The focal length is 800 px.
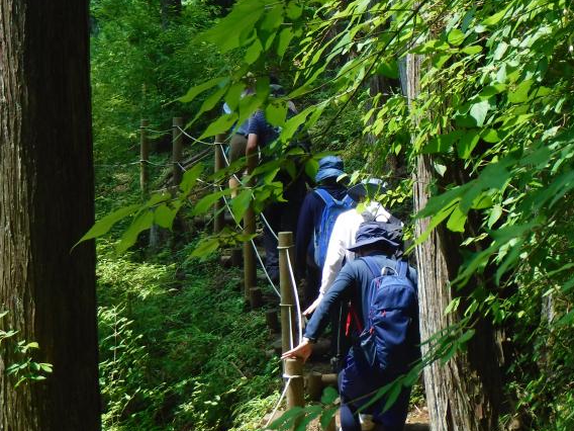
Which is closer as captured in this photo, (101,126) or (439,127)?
(439,127)

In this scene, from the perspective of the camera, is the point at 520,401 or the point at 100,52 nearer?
the point at 520,401

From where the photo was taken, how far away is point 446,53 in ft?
9.05

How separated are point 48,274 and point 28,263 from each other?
0.10 metres

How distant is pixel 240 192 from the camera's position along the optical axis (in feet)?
6.13

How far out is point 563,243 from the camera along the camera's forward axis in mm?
3443

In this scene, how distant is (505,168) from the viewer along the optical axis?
1.43 m

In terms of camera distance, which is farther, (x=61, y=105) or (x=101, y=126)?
(x=101, y=126)

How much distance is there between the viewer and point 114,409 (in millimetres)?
7306

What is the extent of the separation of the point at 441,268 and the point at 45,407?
94.6 inches

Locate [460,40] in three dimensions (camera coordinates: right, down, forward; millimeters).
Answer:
(538, -542, 2504)

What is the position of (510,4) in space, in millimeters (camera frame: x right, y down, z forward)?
(687, -648, 2479)

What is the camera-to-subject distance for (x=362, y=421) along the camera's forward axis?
628 cm

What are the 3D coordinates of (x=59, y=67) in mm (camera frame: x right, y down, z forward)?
(-1042, -677, 3617)

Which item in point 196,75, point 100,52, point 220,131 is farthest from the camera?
point 100,52

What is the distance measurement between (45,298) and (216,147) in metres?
5.72

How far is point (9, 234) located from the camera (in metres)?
3.61

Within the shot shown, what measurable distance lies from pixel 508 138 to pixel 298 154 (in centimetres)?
115

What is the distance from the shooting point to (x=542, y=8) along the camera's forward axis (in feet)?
8.31

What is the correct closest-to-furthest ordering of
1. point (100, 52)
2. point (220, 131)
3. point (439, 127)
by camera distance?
point (220, 131)
point (439, 127)
point (100, 52)

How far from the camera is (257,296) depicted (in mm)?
9254

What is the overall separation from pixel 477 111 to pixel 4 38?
7.43 feet

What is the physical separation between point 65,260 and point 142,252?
8316 millimetres
